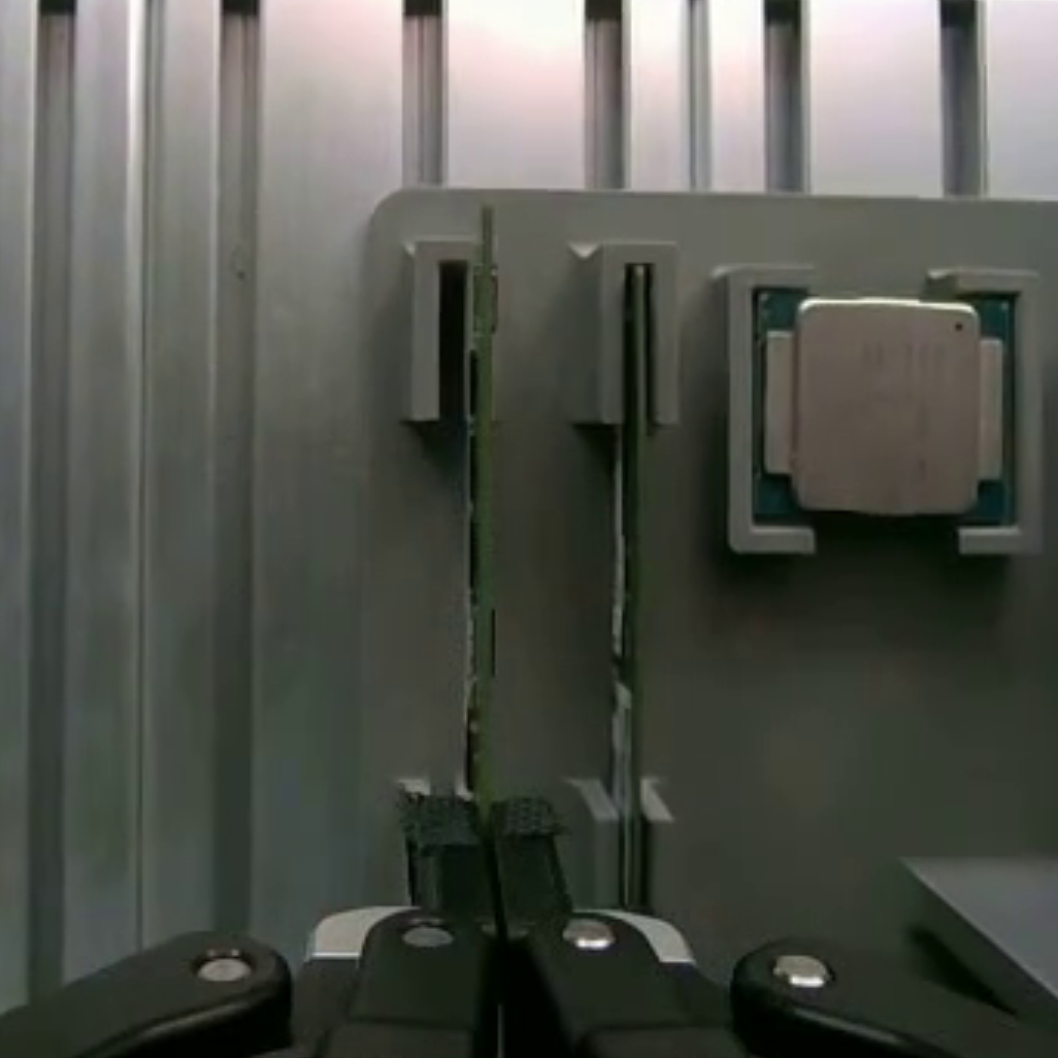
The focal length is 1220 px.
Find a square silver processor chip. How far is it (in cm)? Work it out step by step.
Pixel: (889, 369)
Opposite edges: (886, 301), (886, 515)
Span in the image = 515 - 301 = 214 px
Actual span: about 4.3 cm
Depth = focal length * actual span / span in the image = 1220 * 4.3 / 214 = 24.5 cm
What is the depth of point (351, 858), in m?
0.255
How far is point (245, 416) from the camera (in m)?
0.262
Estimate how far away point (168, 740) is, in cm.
25.8
